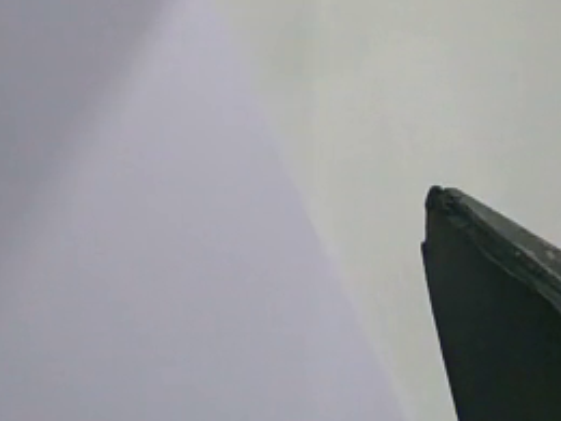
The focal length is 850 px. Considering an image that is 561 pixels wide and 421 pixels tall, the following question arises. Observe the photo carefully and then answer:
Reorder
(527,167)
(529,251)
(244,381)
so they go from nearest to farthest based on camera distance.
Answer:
1. (529,251)
2. (244,381)
3. (527,167)

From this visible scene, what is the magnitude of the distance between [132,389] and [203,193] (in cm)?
20.2

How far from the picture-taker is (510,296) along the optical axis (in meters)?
0.110

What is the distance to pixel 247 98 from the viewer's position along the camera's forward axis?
881mm

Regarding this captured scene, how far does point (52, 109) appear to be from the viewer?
0.852 meters

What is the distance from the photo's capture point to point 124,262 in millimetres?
842

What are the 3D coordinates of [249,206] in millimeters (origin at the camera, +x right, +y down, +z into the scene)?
(-33, -6, 871)

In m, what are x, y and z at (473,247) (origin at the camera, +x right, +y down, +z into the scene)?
(0.027, 0.005, 0.124)

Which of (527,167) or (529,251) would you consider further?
(527,167)

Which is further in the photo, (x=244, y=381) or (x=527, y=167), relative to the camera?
(x=527, y=167)

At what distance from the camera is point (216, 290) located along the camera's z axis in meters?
0.857

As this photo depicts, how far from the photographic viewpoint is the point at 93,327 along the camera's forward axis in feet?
2.723

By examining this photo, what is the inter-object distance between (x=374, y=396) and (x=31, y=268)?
1.182 feet

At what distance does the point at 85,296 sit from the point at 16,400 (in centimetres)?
11.4

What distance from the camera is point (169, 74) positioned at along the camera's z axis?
34.31 inches

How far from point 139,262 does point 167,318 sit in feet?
0.201

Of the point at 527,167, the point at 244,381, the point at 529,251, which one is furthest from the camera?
the point at 527,167

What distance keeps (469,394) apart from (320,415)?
2.468 feet

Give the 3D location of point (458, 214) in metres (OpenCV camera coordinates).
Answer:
(0.027, 0.000, 0.132)

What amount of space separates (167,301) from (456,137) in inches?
14.32

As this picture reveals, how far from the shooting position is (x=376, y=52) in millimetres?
938

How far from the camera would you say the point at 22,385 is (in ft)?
2.662
